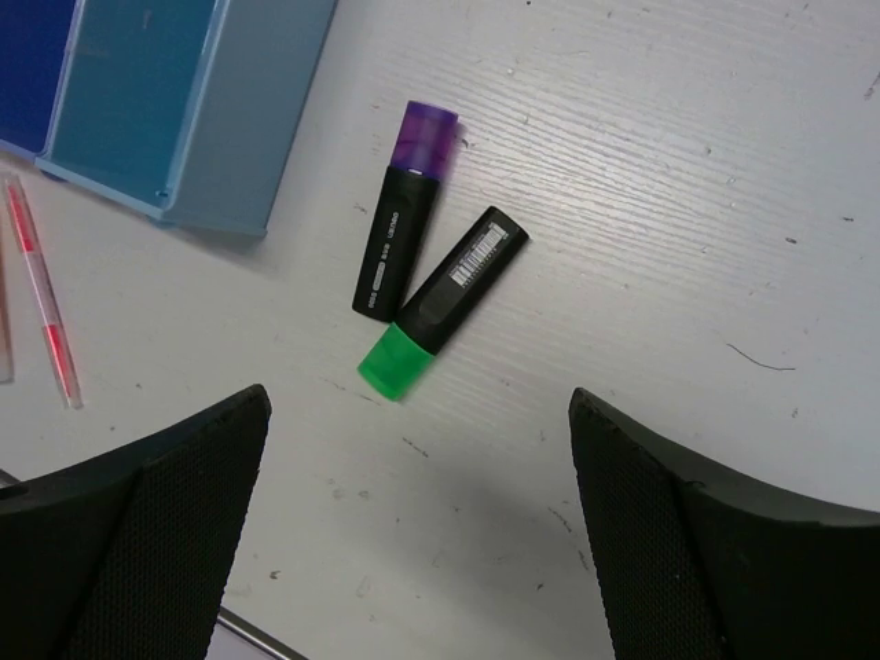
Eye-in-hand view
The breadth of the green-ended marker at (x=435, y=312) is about 0.026 m.
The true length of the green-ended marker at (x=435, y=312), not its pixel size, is 0.104 m.
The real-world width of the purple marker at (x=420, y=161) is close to 0.026 m.
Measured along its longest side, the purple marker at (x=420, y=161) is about 0.103 m.
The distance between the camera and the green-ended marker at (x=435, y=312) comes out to 0.256 m.
